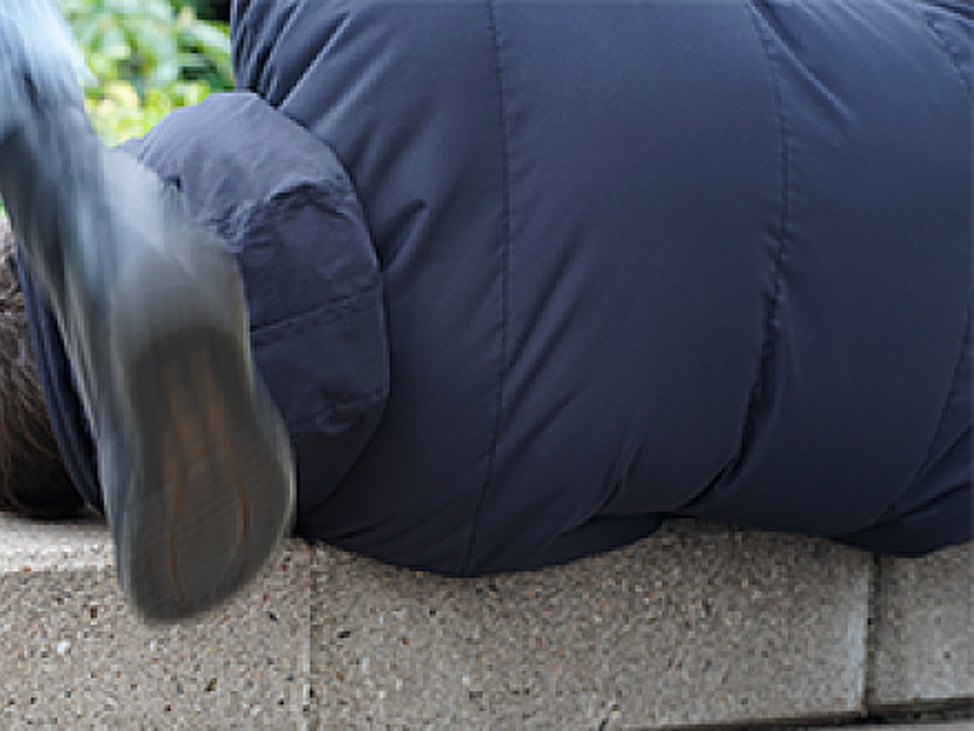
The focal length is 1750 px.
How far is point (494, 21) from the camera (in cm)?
128.1
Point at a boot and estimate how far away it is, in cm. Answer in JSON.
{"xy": [151, 357], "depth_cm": 96.7}
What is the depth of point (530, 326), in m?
1.267
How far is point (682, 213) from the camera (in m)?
1.285
